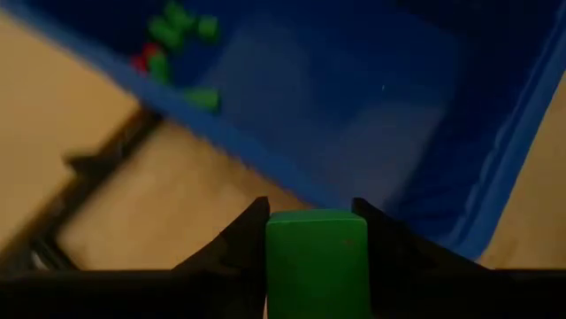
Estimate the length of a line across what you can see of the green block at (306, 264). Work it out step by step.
Real span ≈ 3.0 cm
Endpoints: (266, 264), (368, 264)
Apparent span = 368 − 266 = 102 px
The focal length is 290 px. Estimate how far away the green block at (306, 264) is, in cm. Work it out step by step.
Depth = focal length × real span / apparent span = 290 × 3.0 / 102 = 8.5 cm
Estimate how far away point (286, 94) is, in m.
0.485
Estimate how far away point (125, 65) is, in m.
0.284
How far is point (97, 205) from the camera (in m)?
0.471
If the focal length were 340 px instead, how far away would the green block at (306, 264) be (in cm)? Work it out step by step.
Depth = focal length × real span / apparent span = 340 × 3.0 / 102 = 10.0 cm
